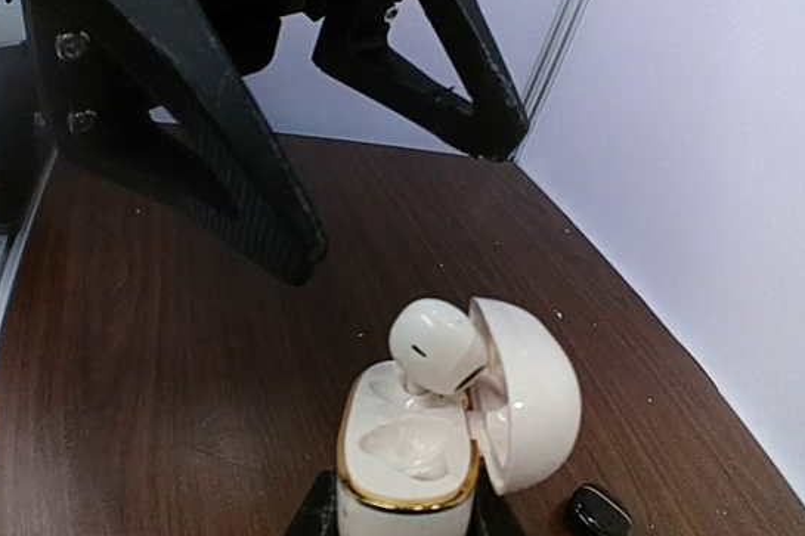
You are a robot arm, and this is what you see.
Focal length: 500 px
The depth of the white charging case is 7 centimetres.
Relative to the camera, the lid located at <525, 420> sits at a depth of 7 centimetres.
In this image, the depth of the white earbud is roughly 8 centimetres.
